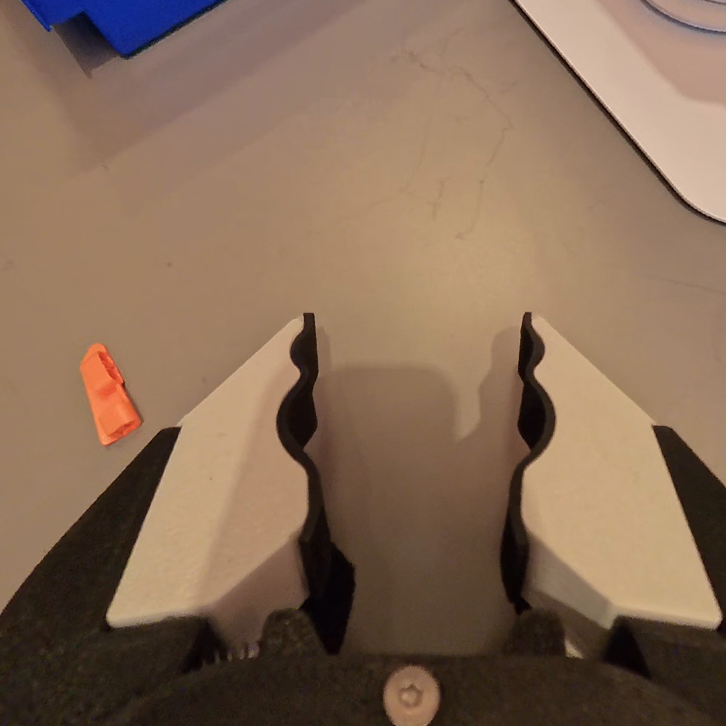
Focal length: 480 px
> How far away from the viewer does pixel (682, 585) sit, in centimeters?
Pixel (682, 585) lies at roughly 6 centimeters from the camera.
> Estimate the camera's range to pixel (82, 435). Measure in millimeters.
In this image, the depth of pixel (82, 435) is roughly 185 millimeters.
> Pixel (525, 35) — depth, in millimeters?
Pixel (525, 35) is at a depth of 204 millimeters.
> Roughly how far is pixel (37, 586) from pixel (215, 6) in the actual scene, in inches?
The distance from pixel (37, 586) to pixel (215, 6) is 11 inches.
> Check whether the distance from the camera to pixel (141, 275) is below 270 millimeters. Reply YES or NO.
YES
